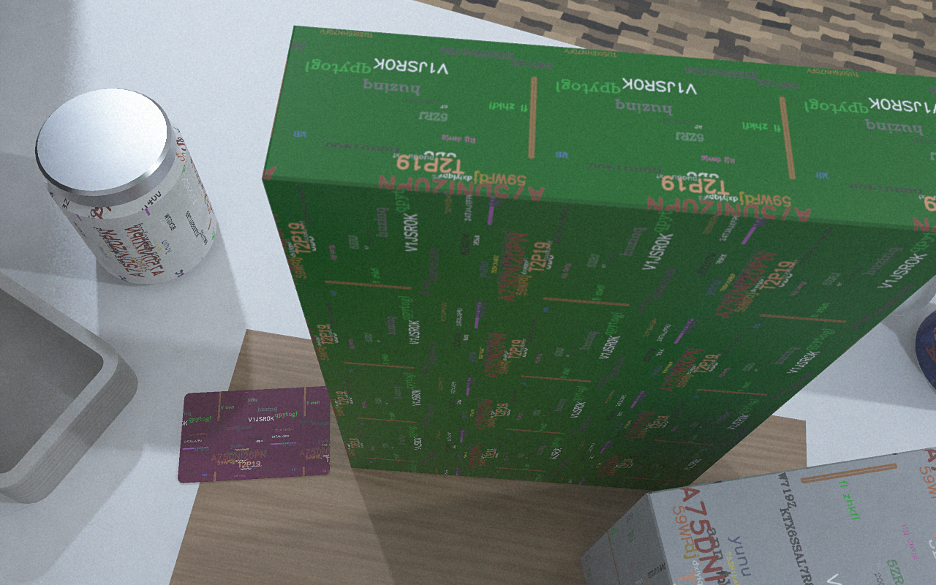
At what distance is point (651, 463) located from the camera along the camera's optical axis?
0.437 metres

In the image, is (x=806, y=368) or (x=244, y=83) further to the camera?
(x=244, y=83)

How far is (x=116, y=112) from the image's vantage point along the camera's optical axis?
46.4 cm

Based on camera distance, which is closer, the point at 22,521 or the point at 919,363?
the point at 22,521

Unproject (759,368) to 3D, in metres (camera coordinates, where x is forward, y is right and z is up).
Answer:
(0.315, 0.109, -0.029)

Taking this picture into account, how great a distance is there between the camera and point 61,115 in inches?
18.16

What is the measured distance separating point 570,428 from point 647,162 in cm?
19.4

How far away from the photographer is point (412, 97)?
235 mm

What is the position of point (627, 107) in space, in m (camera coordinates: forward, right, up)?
(0.236, 0.045, 0.052)

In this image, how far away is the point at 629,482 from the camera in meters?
0.475

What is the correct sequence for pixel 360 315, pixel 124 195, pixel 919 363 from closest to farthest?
pixel 360 315
pixel 124 195
pixel 919 363

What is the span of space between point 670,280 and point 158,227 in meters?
0.328

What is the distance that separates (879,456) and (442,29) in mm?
443

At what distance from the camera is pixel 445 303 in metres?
0.282

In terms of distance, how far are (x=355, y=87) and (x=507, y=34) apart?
433 millimetres

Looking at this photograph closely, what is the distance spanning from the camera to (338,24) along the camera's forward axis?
637 millimetres

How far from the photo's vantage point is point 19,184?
22.12 inches
